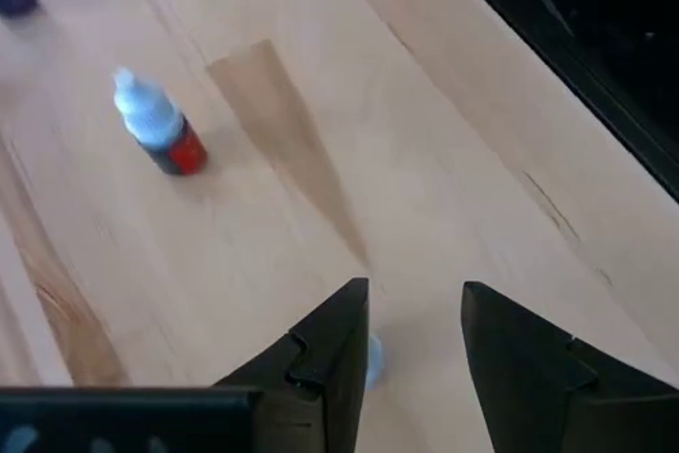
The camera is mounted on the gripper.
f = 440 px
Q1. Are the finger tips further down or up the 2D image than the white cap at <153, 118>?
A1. down

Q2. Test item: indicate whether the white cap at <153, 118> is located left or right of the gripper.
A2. left

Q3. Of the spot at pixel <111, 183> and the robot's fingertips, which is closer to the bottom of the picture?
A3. the robot's fingertips

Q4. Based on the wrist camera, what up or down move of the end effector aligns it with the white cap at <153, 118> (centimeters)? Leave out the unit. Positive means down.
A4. -3.9

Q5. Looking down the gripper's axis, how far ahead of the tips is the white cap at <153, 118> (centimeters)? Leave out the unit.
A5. 5.6

